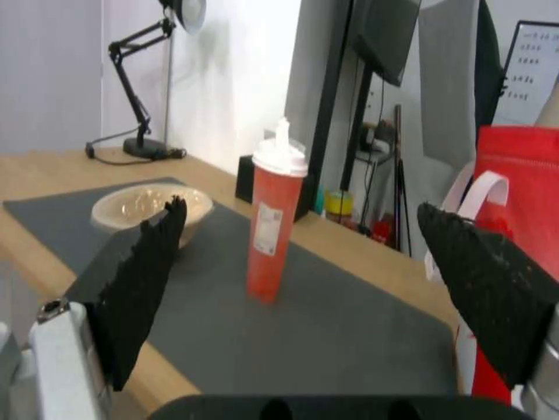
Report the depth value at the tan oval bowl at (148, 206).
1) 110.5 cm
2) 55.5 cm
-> 2
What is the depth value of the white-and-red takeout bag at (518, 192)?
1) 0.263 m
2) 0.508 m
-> 1
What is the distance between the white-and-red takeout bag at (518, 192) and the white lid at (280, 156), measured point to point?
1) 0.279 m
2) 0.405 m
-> 1
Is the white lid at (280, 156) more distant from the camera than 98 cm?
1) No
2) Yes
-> 1
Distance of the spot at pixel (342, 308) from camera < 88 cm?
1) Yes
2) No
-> 1
